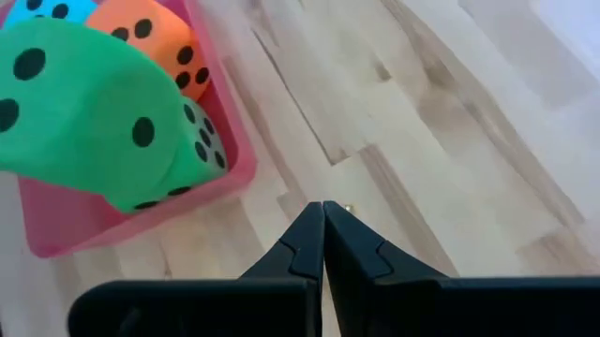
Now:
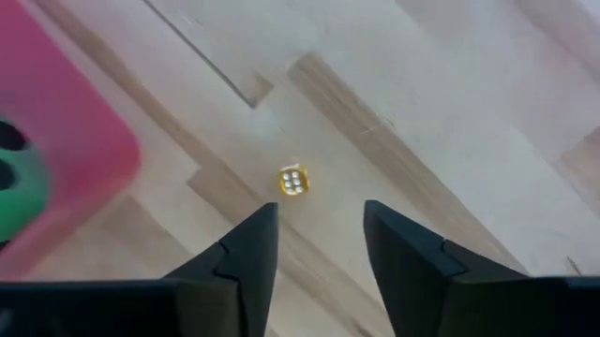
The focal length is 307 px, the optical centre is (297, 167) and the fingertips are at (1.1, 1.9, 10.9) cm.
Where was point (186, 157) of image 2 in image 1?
[282, 183]
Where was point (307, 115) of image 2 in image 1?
[363, 178]
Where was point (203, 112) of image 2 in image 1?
[302, 160]
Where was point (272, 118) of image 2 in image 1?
[342, 174]
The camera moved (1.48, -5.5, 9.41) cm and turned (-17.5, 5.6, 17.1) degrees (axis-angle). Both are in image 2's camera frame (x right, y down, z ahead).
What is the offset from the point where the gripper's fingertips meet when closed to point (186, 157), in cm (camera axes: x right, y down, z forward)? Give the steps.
In image 1: (282, 183)
Lens distortion: small
Corrected for the turn = (282, 183) rotated by (17.5, -5.6, -17.1) degrees = (242, 97)
Parallax in y = 97 - 157 = -60 px
Pixels from centre = 97 - 167 = -70 px
Depth = (focal length * move down - pixels from centre * move ahead) / parallax = (307 * (-5.5) - (-70) * 9.41) / (-60) = (-1688.5 - (-658.7)) / (-60) = -1029.8 / (-60) = 17.2 cm
Right of the camera = (x - centre x) * depth / focal length = (186 - 297) * 17.2 / 307 = -6.2 cm
Down from the camera = (y - centre y) * depth / focal length = (157 - 167) * 17.2 / 307 = -0.6 cm
From the fingertips = (right, down, depth) - fingertips = (-6.2, -0.6, 17.2) - (1.1, 1.9, 10.9) = (-7.3, -2.5, 6.3) cm
Between the fingers? no
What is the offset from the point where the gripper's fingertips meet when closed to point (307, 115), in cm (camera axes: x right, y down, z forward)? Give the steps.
In image 1: (363, 178)
Lens distortion: small
Corrected for the turn = (363, 178) rotated by (17.5, -5.6, -17.1) degrees = (321, 68)
Parallax in y = 68 - 115 = -47 px
Pixels from centre = 68 - 167 = -99 px
Depth = (focal length * move down - pixels from centre * move ahead) / parallax = (307 * (-5.5) - (-99) * 9.41) / (-47) = (-1688.5 - (-931.59)) / (-47) = -756.91 / (-47) = 16.1 cm
Right of the camera = (x - centre x) * depth / focal length = (307 - 297) * 16.1 / 307 = 0.5 cm
Down from the camera = (y - centre y) * depth / focal length = (115 - 167) * 16.1 / 307 = -2.7 cm
From the fingertips = (right, down, depth) - fingertips = (0.5, -2.7, 16.1) - (1.1, 1.9, 10.9) = (-0.6, -4.6, 5.2) cm
Between the fingers? no
